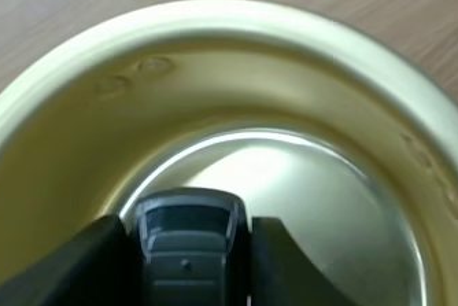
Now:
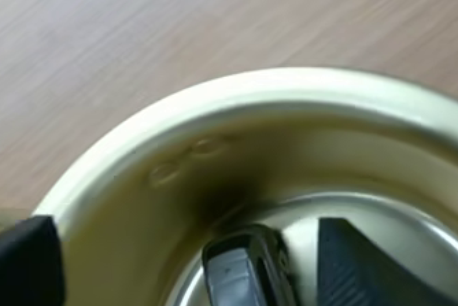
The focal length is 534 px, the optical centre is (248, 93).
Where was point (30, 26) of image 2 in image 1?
out of view
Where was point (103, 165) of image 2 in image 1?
[69, 73]
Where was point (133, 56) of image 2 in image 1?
out of view
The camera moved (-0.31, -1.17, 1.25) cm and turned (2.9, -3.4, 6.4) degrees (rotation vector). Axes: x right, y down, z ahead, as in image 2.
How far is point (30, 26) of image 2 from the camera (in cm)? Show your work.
Same point in image 1: out of view, so can't triangulate
Depth by eye ≈ 26.1 cm
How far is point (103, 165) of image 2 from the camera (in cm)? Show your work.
Same point in image 1: (69, 73)
Lens distortion: small
Without the rotation = (69, 73) rotated by (-2.9, 3.4, -6.4) degrees = (104, 118)
Disparity in y = 118 − 165 = -47 px
Pixels from centre = 118 − 93 = 25 px
Depth = (focal length × move down − pixels from centre × move ahead) ÷ disparity = (534 × (-1.17) − 25 × 1.25) ÷ (-47) = (-624.78 − 31.25) ÷ (-47) = -656.03 ÷ (-47) = 14.0 cm
